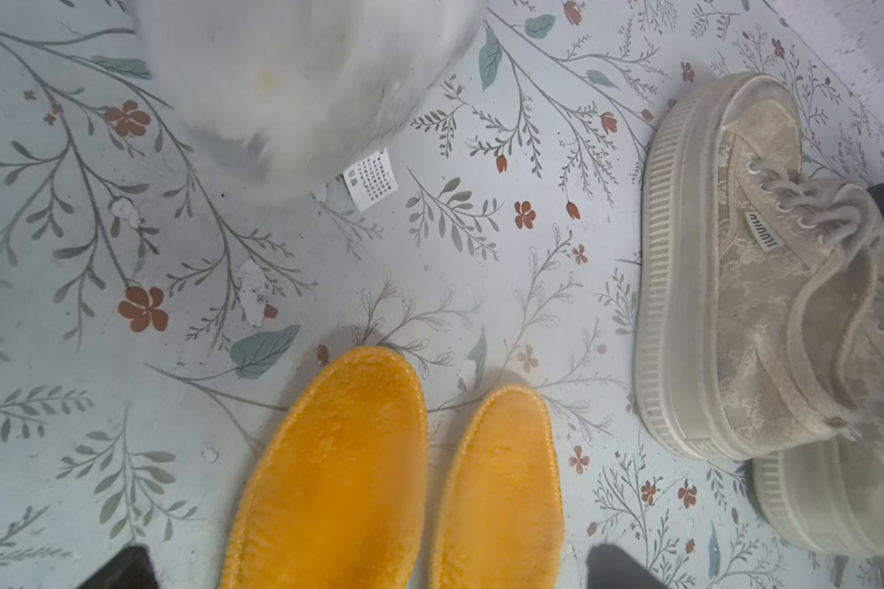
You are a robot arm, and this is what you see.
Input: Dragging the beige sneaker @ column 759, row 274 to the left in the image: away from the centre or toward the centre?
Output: Toward the centre
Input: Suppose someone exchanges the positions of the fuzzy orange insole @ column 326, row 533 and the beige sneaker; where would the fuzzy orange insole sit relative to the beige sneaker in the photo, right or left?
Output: Right
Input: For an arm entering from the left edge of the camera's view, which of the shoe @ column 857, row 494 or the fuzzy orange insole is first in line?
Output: The fuzzy orange insole
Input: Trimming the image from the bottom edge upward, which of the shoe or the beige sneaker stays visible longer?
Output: The beige sneaker
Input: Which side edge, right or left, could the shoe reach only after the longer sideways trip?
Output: Left
